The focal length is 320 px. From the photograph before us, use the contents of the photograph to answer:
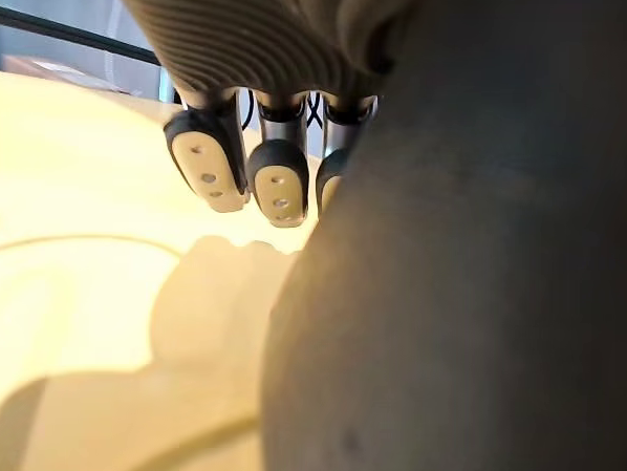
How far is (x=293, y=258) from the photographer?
0.184 meters

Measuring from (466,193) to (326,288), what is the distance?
0.036 m

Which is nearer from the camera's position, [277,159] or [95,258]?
[277,159]

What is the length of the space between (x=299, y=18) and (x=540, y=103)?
0.045 meters

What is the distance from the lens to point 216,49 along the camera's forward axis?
0.069 m

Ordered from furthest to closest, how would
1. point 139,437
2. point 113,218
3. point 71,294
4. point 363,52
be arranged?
point 113,218
point 71,294
point 139,437
point 363,52

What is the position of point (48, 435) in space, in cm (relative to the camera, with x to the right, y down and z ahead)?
(-7.3, 5.5, 8.7)

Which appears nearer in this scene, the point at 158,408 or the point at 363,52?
the point at 363,52

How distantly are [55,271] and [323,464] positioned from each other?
112 millimetres

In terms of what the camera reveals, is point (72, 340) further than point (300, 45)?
Yes

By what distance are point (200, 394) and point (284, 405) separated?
34mm

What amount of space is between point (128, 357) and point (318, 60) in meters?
0.101

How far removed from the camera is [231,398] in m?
0.102

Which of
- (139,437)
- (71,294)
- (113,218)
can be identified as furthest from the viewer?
(113,218)

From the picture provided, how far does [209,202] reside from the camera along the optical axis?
0.118m

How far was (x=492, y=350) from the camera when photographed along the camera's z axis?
43mm

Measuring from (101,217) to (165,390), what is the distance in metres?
0.089

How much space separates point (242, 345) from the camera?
119 millimetres

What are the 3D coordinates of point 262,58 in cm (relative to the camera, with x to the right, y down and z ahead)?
(-1.1, -3.9, 7.1)

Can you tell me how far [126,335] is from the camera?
105 mm

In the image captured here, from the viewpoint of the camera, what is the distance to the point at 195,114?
0.089 m

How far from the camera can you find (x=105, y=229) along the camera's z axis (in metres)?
0.140

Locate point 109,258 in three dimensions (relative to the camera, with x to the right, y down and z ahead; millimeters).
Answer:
(-81, 9, 128)
